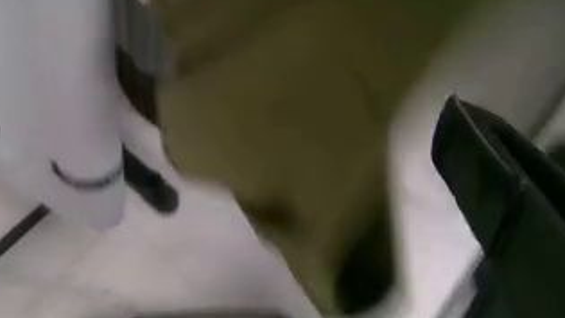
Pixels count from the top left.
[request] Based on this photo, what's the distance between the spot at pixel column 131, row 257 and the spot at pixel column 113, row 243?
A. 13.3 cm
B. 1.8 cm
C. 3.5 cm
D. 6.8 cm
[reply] C.
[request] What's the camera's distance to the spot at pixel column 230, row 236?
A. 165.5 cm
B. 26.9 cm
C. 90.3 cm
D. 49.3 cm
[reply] C.
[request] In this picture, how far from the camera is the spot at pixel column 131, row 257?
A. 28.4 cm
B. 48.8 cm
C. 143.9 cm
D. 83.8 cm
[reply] D.
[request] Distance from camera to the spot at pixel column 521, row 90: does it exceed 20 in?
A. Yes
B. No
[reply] A.
